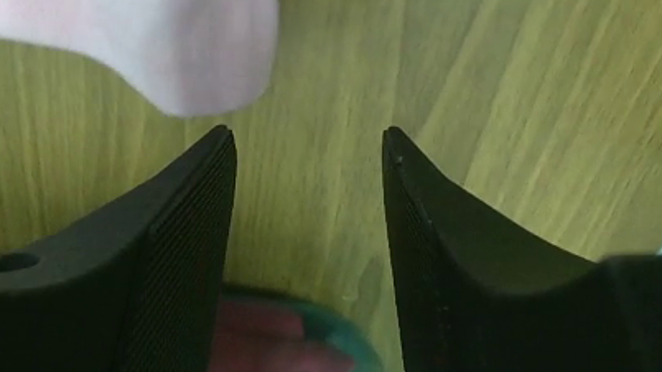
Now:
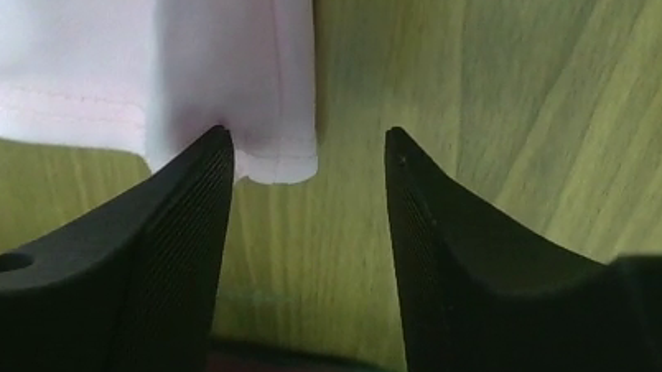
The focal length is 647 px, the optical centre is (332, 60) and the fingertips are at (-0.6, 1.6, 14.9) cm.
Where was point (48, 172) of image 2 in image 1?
out of view
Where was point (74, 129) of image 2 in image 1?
[23, 19]
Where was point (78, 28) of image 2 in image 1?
out of view
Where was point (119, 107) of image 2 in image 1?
out of view
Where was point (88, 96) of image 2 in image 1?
out of view
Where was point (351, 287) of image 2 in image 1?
[290, 209]
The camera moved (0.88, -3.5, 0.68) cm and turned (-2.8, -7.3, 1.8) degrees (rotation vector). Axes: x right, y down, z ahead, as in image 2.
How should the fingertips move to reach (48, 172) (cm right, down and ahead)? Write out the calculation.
Match in image 1: out of view, so can't triangulate
Estimated depth ~ 18.5 cm
Right of the camera = (x - centre x) * depth / focal length = (48 - 332) * 18.5 / 647 = -8.1 cm
Down from the camera = (y - centre y) * depth / focal length = (172 - 60) * 18.5 / 647 = 3.2 cm
Offset = (right, down, depth) - fingertips = (-8.1, 3.2, 18.5) - (-0.6, 1.6, 14.9) = (-7.5, 1.6, 3.6) cm
Would closing now pinch that exact spot? no
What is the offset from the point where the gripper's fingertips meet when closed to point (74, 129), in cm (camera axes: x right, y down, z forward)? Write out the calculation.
Match in image 1: (23, 19)
Lens distortion: small
With the camera's turn undone = (23, 19) rotated by (2.8, 7.3, -1.8) degrees = (116, -2)
Shift in y = -2 - 129 = -131 px
Pixels from centre = -2 - 60 = -62 px
Depth = (focal length * move down - pixels from centre * move ahead) / shift = (647 * (-3.5) - (-62) * 0.68) / (-131) = (-2264.5 - (-42.16)) / (-131) = -2222.34 / (-131) = 17.0 cm
Right of the camera = (x - centre x) * depth / focal length = (74 - 332) * 17.0 / 647 = -6.8 cm
Down from the camera = (y - centre y) * depth / focal length = (129 - 60) * 17.0 / 647 = 1.8 cm
Offset = (right, down, depth) - fingertips = (-6.8, 1.8, 17.0) - (-0.6, 1.6, 14.9) = (-6.2, 0.2, 2.1) cm
Would closing now pinch that exact spot? no
